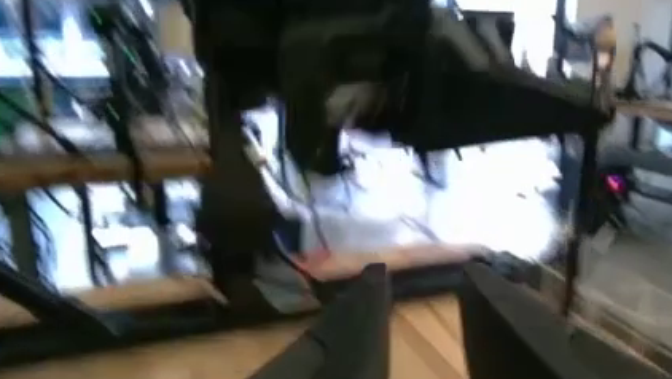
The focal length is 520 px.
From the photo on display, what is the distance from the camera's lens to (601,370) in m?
0.060

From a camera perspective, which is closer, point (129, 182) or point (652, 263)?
point (129, 182)

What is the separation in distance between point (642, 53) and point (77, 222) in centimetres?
369.4

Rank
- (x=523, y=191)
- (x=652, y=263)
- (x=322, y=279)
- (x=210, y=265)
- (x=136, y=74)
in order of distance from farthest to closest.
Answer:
(x=523, y=191), (x=652, y=263), (x=136, y=74), (x=322, y=279), (x=210, y=265)

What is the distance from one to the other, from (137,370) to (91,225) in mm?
2185

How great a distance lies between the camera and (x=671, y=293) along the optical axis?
94.61 inches

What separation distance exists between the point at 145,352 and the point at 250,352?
10.4 cm

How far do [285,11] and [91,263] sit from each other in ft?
7.930

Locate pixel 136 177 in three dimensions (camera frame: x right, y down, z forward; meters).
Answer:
(-0.543, -0.032, 1.475)

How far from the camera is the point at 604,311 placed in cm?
47.9

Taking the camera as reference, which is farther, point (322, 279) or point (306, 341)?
point (322, 279)

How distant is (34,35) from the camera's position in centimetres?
225.0

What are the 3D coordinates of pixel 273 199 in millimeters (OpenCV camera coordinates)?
(-62, 11, 535)

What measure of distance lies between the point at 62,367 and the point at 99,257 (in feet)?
6.936

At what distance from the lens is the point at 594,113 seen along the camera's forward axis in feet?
0.665

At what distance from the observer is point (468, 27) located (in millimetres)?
220

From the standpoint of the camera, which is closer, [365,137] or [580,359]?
[580,359]

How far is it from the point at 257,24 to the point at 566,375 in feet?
0.826

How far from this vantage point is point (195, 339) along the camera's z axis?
54.9cm

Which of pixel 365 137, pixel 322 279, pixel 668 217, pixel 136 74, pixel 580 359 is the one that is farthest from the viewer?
pixel 668 217

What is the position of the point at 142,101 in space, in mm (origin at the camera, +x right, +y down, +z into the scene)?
(-593, -273, 1667)

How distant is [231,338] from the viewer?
550 millimetres

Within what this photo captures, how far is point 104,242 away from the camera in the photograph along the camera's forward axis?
2517mm
